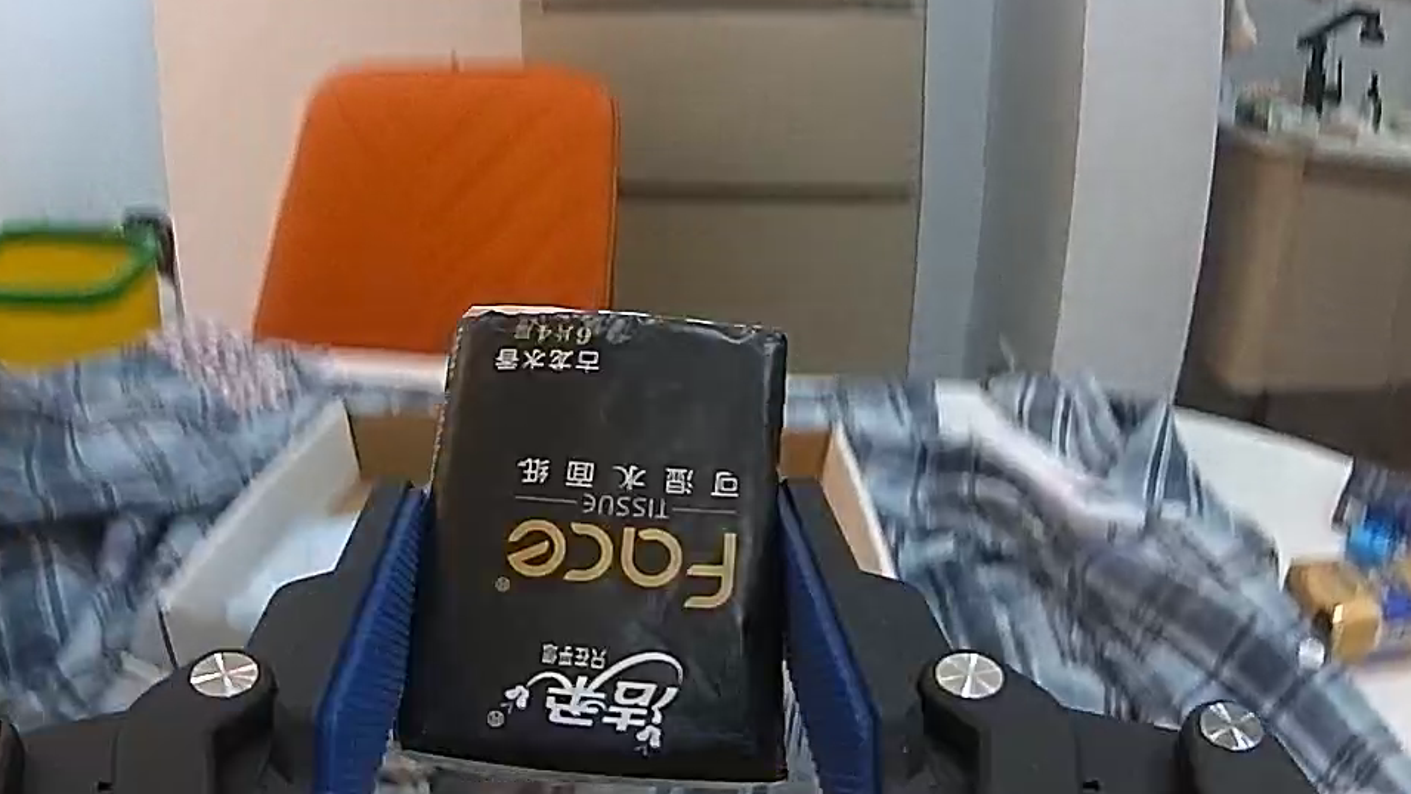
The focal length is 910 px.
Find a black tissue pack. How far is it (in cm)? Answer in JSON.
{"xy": [602, 599], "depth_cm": 10.3}
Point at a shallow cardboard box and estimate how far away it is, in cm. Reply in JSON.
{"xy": [347, 445], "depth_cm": 42.8}
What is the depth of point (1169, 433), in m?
0.410
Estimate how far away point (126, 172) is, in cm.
322.5
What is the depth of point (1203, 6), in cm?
106.3
